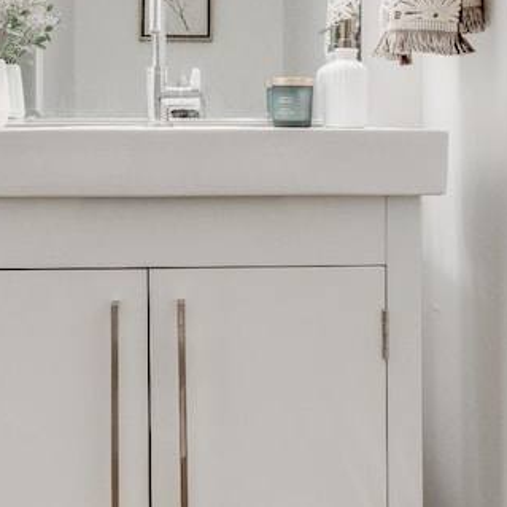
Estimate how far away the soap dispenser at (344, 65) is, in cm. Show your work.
Edges: (341, 18), (341, 128)
Physical span ≈ 17.9 cm
Apparent span = 128 - 18 = 110 px
Focal length ≈ 1010 px
Depth = focal length · physical span / apparent span = 1010 · 17.9 / 110 = 164.4 cm
